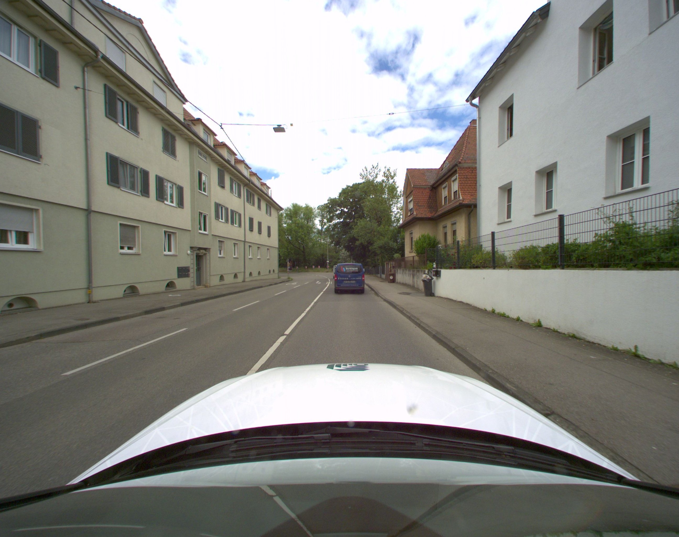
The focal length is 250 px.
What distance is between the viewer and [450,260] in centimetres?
1154

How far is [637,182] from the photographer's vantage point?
5.26m

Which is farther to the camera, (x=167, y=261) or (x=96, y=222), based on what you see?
(x=167, y=261)

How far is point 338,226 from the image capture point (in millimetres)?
47387

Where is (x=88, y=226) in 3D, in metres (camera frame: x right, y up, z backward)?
(-10.36, 1.62, -10.30)

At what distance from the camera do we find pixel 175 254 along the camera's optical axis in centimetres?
1578

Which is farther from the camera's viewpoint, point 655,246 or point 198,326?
point 198,326

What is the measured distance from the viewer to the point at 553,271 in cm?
548

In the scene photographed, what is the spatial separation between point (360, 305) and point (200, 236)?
13722mm

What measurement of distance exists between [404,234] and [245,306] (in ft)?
68.7

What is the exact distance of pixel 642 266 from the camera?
4466 millimetres

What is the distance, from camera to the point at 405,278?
19.0 m

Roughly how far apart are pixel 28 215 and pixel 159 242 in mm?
5841

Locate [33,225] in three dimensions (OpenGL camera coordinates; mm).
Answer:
(-10626, 1414, -8678)

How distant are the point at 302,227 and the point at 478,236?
6097cm

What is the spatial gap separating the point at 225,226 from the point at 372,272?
943 inches

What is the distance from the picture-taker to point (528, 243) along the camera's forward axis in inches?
312

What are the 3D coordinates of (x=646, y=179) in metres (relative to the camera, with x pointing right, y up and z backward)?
(5.80, 1.65, -4.87)

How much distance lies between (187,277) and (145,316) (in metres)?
9.37

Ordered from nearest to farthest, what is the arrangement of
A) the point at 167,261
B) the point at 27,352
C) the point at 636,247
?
the point at 636,247
the point at 27,352
the point at 167,261

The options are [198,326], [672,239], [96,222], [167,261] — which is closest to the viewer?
[672,239]

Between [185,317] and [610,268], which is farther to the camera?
[185,317]

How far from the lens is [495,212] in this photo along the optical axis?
31.9ft
